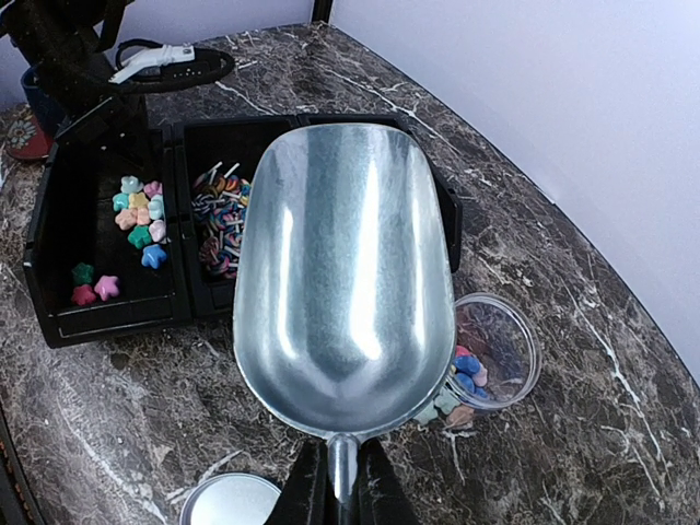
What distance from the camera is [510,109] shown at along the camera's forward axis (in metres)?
0.517

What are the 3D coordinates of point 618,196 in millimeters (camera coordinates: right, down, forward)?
(399, -95, 429)

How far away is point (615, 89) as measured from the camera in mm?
367

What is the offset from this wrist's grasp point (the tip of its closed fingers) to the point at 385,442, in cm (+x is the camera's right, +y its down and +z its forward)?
(3.7, 9.5, 18.8)

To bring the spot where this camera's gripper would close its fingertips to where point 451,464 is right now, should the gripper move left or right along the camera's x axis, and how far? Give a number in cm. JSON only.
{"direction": "right", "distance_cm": 9.4}

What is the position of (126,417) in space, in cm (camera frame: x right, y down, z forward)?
(-17.0, 12.3, 24.8)

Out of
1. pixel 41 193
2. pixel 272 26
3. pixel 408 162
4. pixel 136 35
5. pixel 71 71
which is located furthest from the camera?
pixel 272 26

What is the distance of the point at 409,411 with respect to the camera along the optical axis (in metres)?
0.088

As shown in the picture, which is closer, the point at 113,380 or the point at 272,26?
the point at 113,380

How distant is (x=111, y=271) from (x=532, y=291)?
0.444 metres

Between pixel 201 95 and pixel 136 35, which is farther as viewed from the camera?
pixel 136 35

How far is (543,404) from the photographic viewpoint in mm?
323

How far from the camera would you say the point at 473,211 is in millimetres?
448

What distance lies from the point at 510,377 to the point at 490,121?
16.50 inches

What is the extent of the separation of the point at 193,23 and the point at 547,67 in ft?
2.026

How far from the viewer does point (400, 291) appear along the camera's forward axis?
0.113 meters

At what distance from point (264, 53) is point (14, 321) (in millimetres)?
555

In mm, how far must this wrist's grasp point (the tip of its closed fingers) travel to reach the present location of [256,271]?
56

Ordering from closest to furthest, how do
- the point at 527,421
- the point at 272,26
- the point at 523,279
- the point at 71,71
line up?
the point at 71,71, the point at 527,421, the point at 523,279, the point at 272,26

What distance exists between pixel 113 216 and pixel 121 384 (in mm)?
166

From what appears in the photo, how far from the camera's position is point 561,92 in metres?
0.434

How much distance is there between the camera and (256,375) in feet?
0.299

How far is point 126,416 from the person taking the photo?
24.8 centimetres

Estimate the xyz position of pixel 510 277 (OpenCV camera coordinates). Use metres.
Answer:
(0.197, 0.017, 0.403)

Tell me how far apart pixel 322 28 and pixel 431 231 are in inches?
29.22

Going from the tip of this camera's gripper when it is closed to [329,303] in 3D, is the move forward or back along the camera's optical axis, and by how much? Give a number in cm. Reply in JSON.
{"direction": "forward", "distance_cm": 2.0}

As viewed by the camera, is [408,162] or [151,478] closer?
[408,162]
